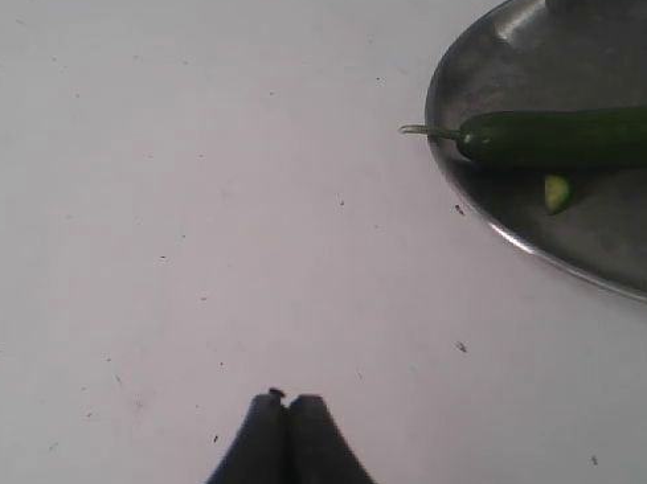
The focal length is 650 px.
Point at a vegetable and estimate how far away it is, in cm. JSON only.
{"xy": [580, 132], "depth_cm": 27.8}
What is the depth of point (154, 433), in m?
0.242
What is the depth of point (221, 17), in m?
0.467
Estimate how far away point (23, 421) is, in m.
0.254
